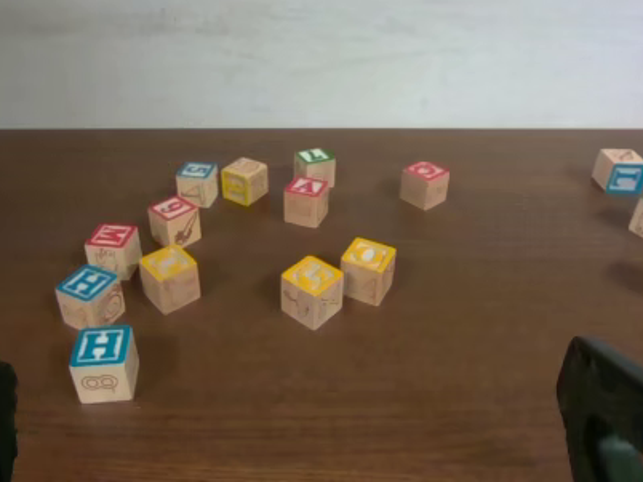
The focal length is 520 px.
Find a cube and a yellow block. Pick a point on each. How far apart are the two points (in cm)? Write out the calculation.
Cube: pixel (104, 354), depth ≈ 28.0 cm
Yellow block: pixel (168, 260), depth ≈ 35.5 cm
Gap across the image ≈ 4.6 cm
Depth gap = 35.5 - 28.0 = 7.5 cm
Distance = √(gap across the image² + depth gap²) = √(4.6² + 7.5²) = 8.8 cm
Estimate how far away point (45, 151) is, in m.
0.59
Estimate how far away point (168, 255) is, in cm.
35.9
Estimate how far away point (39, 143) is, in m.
0.61
